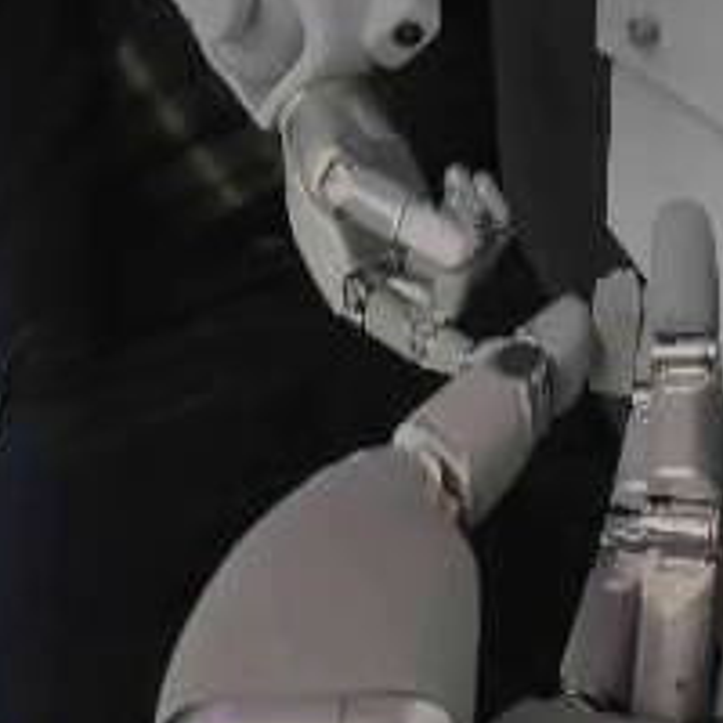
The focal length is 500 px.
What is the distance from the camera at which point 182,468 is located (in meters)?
1.128

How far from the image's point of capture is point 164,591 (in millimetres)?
911

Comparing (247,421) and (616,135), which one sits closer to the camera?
(616,135)

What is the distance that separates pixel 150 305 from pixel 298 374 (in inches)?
28.40

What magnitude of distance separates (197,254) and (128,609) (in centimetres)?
91.3

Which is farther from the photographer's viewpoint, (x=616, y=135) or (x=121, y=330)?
(x=121, y=330)

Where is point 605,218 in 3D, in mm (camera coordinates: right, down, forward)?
(188, -97, 354)

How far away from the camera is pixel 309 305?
137.8 cm

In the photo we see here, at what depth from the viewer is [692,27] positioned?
167 millimetres

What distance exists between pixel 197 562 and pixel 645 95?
94.8cm

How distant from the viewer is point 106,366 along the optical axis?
5.141ft

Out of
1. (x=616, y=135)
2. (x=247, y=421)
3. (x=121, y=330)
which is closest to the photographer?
(x=616, y=135)

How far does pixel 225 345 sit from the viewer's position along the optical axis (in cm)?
141.1

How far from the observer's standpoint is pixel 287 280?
152.5cm

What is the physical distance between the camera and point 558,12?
1.212 ft

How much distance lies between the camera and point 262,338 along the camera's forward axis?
1.370 metres

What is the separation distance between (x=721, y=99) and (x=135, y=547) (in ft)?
3.736

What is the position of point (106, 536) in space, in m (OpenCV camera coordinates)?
(-0.598, 0.292, 1.063)

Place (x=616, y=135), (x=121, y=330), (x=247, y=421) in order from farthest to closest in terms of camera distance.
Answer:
(x=121, y=330), (x=247, y=421), (x=616, y=135)

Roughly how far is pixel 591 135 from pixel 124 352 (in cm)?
156.3

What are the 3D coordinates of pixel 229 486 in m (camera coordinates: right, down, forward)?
(-0.284, 0.200, 1.036)

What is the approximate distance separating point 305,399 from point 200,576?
0.386m
